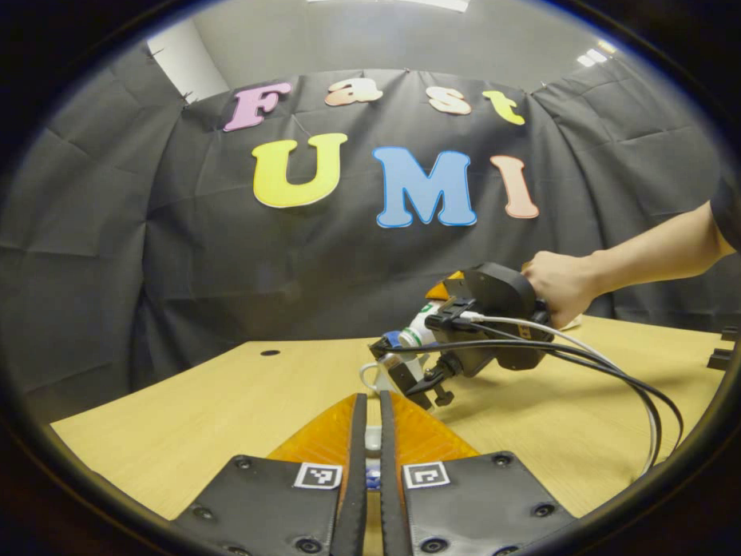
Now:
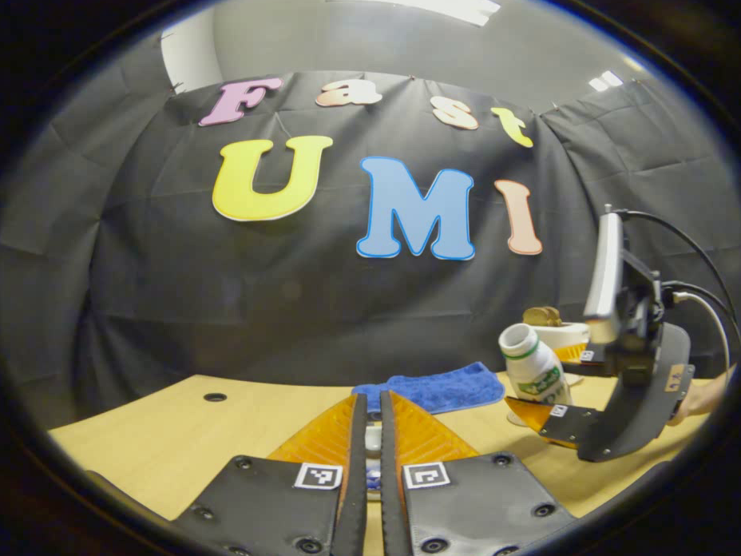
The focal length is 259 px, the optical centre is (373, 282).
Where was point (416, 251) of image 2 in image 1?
[426, 220]
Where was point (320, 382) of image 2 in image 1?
[354, 334]
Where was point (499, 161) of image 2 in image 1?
[492, 140]
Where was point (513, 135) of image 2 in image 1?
[505, 115]
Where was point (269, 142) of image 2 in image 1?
[293, 142]
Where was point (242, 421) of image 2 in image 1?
[295, 363]
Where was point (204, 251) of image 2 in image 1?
[252, 234]
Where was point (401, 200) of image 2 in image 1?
[409, 180]
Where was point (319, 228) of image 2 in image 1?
[345, 208]
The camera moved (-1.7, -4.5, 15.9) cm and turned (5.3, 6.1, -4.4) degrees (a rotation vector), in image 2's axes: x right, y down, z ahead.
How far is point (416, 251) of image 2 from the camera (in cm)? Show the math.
Same point in image 1: (426, 220)
Lens distortion: too large to triangulate
Estimated depth ≈ 66.2 cm
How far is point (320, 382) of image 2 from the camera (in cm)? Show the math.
Same point in image 1: (354, 334)
Lens distortion: too large to triangulate
Estimated depth ≈ 62.5 cm
